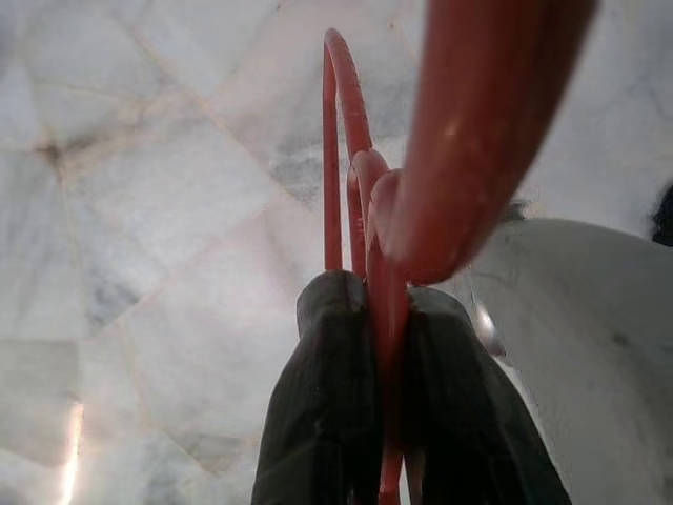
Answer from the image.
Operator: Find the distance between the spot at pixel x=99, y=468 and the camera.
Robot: 86.1 centimeters or so.
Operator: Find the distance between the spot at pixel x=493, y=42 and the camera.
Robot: 6.9 centimeters or so.
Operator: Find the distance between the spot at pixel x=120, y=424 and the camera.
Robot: 82.8 centimeters or so.
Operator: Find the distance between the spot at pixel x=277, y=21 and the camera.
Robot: 61.7 centimeters or so.
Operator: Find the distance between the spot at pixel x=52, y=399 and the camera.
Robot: 82.8 centimeters or so.
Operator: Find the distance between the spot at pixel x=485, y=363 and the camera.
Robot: 6.6 centimeters or so.
